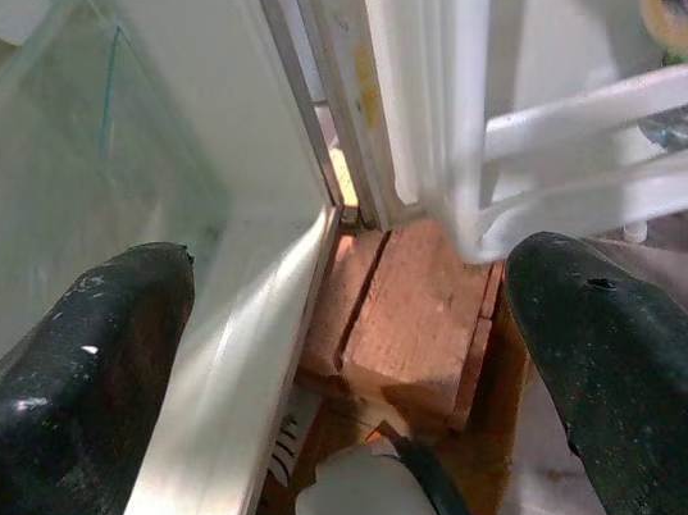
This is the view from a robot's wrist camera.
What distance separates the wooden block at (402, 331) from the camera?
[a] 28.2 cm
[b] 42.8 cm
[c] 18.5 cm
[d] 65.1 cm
b
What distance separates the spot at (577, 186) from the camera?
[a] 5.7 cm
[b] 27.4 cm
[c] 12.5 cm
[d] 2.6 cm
b
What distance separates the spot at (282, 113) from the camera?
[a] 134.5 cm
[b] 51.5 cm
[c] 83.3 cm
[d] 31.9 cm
d
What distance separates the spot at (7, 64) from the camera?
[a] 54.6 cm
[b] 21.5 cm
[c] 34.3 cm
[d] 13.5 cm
b
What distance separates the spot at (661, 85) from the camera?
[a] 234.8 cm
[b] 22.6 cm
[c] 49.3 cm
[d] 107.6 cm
b
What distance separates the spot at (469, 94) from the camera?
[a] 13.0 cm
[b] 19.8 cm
b
